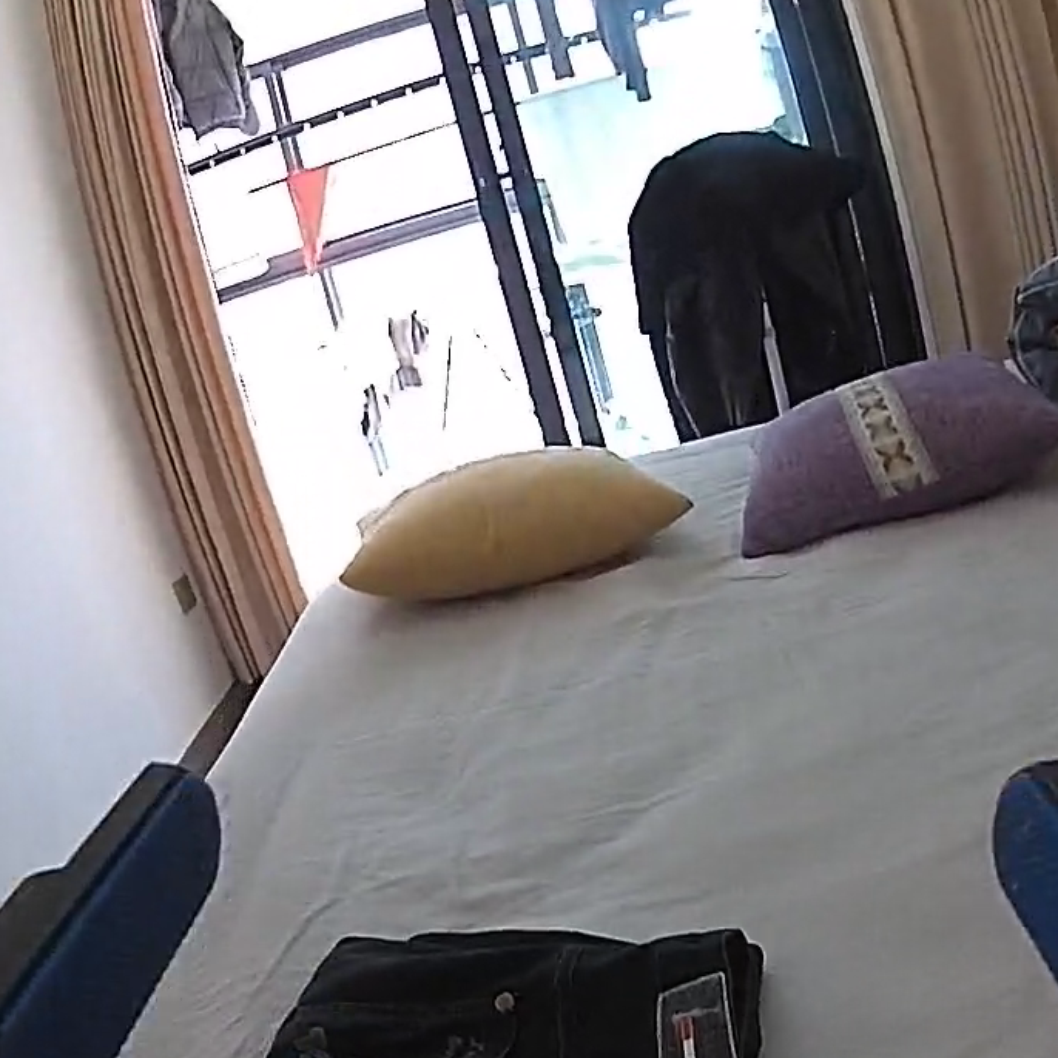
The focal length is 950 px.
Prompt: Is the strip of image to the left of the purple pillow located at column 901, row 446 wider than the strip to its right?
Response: yes

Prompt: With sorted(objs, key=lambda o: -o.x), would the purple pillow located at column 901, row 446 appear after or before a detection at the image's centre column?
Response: before

